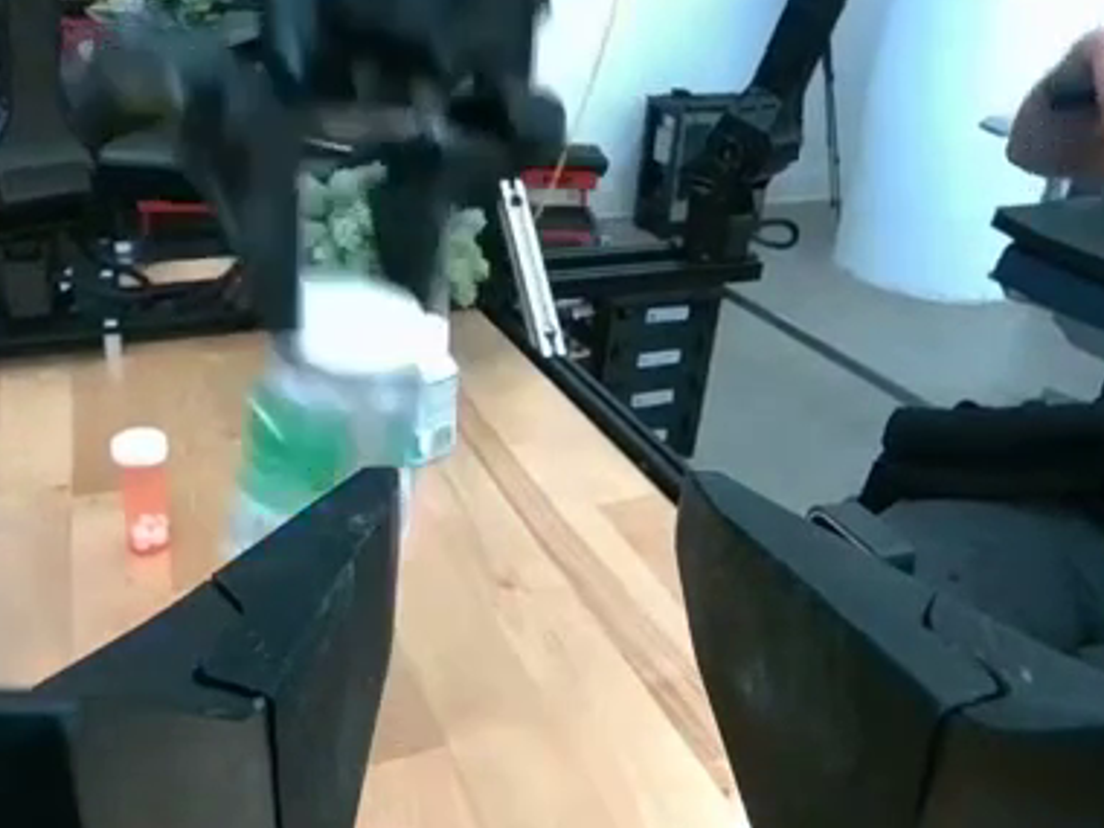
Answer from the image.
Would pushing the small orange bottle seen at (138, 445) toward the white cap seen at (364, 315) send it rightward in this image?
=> Yes
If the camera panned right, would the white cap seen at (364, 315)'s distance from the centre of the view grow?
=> Yes
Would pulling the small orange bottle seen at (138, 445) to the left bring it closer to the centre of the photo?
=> No
